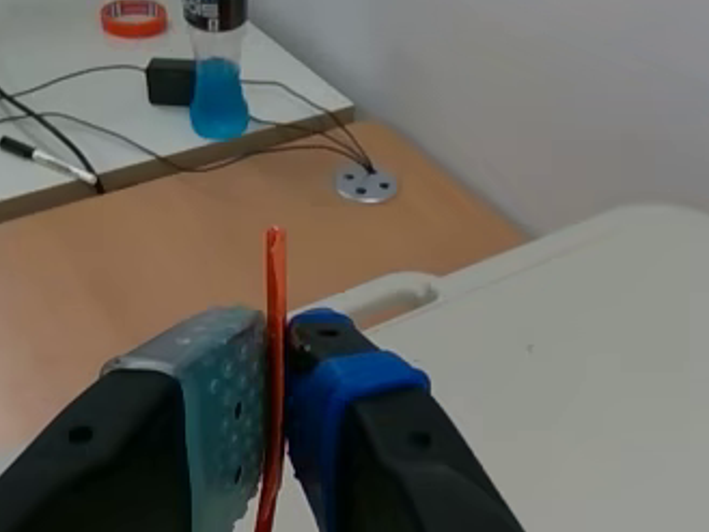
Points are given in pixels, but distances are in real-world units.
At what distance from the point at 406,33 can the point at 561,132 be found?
247 millimetres

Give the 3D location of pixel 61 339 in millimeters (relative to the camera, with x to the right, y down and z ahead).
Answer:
(-261, 66, 750)

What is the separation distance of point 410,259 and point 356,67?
0.333 meters

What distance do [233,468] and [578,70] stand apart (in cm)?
74.2

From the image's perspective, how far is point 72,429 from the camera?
0.288 ft

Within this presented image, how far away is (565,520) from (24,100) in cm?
87.4

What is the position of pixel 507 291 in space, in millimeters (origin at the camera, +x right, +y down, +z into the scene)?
(91, 16, 502)

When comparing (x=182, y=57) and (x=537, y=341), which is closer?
(x=537, y=341)

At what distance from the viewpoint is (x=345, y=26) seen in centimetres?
107.8

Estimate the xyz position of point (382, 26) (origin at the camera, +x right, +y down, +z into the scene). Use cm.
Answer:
(3.3, -28.2, 101.8)

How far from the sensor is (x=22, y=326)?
758 millimetres

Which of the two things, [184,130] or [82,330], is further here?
[184,130]

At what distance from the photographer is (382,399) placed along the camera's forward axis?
9.9 cm

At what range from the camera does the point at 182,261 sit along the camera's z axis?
2.760 feet

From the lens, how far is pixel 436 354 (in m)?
0.459

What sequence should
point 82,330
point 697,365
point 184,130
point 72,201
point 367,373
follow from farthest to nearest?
point 184,130 > point 72,201 > point 82,330 > point 697,365 > point 367,373

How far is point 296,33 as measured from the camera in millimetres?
1179

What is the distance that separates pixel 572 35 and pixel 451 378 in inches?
18.01

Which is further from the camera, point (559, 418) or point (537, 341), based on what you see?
point (537, 341)

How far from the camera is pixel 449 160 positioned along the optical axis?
99.3 centimetres

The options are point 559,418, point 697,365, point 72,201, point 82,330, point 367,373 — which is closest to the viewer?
point 367,373

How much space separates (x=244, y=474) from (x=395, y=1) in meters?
0.923

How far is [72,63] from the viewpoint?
3.650 ft
